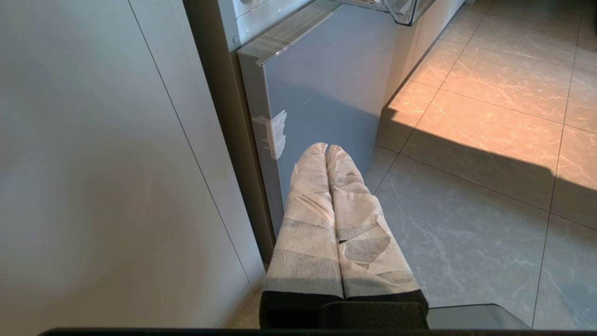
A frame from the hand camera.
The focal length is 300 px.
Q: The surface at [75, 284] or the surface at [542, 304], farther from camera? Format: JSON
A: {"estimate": "surface at [542, 304]"}
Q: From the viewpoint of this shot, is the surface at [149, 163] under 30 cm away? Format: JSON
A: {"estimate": false}
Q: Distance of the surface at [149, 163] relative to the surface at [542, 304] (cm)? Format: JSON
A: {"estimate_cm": 119.9}
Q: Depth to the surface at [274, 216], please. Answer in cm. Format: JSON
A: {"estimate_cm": 75.5}
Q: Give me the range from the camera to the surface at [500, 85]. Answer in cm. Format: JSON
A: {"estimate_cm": 168.7}
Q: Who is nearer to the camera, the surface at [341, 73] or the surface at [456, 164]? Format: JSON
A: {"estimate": "surface at [341, 73]"}
